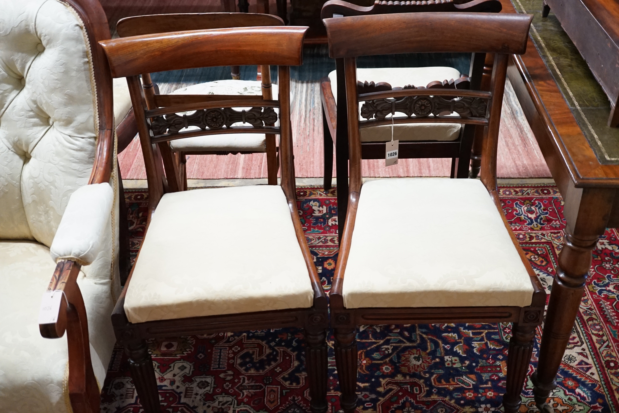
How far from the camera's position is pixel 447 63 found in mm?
3676

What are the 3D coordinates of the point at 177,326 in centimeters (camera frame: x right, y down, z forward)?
(-33, 30, 142)

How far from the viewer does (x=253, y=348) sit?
1912mm

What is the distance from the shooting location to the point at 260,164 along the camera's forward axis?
2.80 m

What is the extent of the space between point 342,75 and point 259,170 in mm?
1029

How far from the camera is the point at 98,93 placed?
1543 mm

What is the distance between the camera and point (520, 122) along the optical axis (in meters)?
3.06

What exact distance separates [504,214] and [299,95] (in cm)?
196

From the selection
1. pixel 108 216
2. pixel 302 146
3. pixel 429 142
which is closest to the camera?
pixel 108 216

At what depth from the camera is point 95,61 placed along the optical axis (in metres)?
1.51

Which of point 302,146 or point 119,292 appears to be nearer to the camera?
point 119,292

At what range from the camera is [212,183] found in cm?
265

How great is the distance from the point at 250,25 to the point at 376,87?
0.46 meters

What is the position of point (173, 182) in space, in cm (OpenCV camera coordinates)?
(-47, -8, 194)

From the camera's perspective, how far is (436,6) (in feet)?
5.44

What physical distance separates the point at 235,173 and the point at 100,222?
4.51 feet

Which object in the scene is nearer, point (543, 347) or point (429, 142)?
point (543, 347)

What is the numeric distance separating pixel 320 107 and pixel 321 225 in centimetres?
106

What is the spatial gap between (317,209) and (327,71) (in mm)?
1467

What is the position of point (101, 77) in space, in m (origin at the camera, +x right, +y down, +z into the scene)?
(-0.56, -0.35, 1.53)

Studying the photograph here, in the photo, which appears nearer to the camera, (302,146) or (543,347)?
(543,347)

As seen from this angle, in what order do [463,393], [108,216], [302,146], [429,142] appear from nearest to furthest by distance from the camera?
[108,216], [463,393], [429,142], [302,146]

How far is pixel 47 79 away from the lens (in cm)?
151
